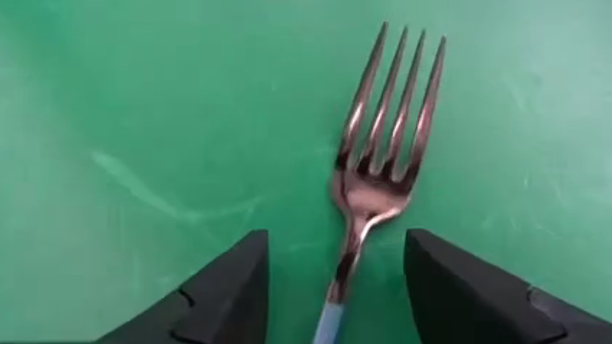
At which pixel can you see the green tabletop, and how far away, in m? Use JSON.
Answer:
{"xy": [5, 79], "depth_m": 0.134}

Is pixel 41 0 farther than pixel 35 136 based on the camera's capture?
Yes

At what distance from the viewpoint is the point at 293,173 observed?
0.120 metres

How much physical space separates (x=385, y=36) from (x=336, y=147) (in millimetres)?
43

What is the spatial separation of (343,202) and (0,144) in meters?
0.093

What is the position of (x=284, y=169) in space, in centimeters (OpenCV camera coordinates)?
(-0.6, -0.1, 12.1)

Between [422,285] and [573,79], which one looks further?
[573,79]

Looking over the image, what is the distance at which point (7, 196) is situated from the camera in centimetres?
11.4

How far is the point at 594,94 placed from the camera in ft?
0.454

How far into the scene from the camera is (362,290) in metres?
0.106

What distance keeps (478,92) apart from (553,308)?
0.271 feet

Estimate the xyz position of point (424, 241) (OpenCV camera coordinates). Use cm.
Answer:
(2.5, 1.5, 9.9)

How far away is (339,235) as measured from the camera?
11.2cm

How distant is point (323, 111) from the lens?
0.132 meters

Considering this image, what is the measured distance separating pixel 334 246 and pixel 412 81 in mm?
55

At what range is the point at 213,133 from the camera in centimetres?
12.7

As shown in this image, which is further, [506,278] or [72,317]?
[72,317]

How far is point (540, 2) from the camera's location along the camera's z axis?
16.1 cm
